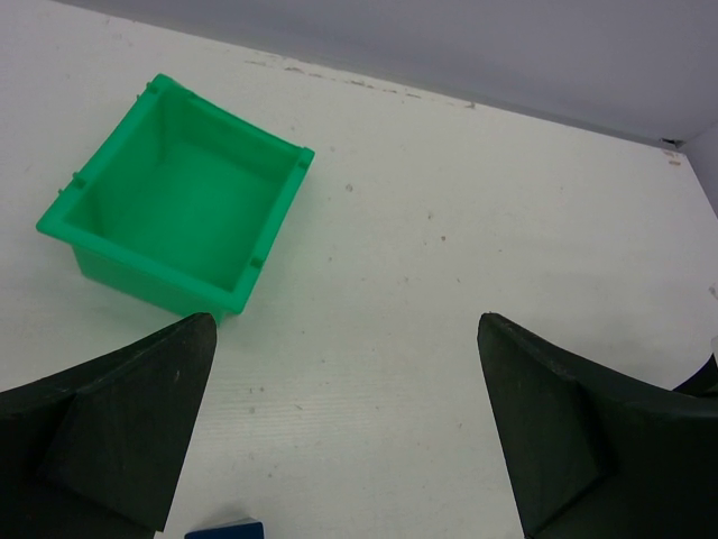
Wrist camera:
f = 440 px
> 0.27m: is the green plastic bin located at (171, 218) wider than that? (yes/no)
no
> For this image, determine the depth of the green plastic bin located at (171, 218). In meters, please. Reply in plain English.
Around 0.352m.
